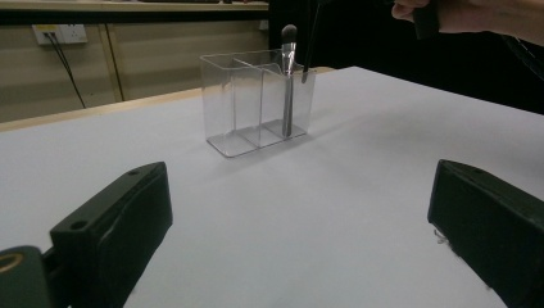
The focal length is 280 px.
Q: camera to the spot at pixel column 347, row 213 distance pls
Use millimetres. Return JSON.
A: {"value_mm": 249}
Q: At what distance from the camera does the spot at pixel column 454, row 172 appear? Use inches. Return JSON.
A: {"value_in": 3.0}
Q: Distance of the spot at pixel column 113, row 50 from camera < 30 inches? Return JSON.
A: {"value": false}
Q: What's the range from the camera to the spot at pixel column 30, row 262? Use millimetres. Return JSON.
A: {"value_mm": 52}
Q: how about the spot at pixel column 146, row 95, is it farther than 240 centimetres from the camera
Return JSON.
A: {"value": false}
